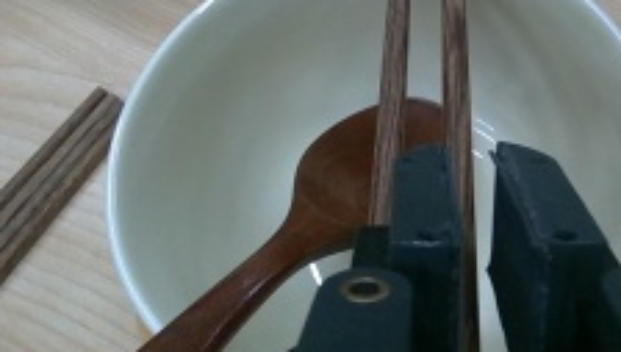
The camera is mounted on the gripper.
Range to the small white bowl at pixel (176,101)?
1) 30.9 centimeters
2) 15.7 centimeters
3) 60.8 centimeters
2
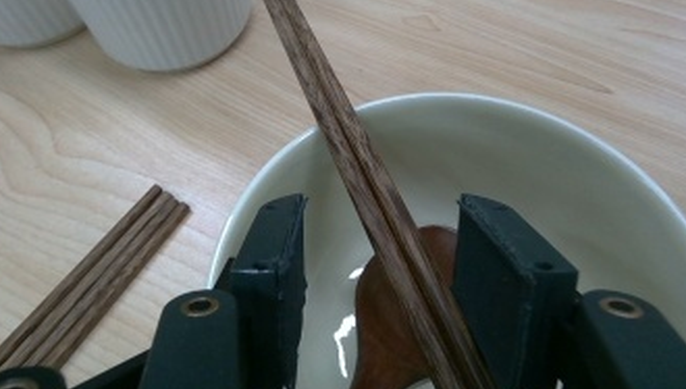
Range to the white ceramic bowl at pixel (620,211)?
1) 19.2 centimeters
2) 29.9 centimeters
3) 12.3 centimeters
3
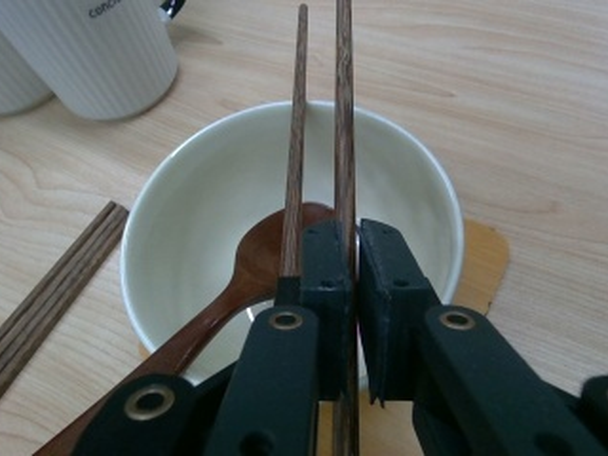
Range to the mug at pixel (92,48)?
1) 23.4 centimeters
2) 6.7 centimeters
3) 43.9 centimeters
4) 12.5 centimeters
1
